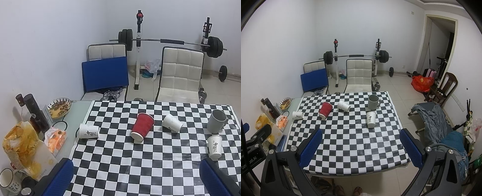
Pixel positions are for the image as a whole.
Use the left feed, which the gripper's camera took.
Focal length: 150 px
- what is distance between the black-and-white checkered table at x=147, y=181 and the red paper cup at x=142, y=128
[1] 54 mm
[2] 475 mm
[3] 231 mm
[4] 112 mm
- [3] 231 mm
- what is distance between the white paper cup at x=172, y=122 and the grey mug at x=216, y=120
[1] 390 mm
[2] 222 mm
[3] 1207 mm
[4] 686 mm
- [2] 222 mm
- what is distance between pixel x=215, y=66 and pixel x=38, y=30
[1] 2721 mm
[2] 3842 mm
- [1] 2721 mm
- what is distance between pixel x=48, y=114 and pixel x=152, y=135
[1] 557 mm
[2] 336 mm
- [1] 557 mm
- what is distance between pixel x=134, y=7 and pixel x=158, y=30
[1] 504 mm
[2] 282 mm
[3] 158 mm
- [1] 504 mm
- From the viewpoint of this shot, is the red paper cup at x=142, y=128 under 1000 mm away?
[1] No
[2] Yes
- [2] Yes
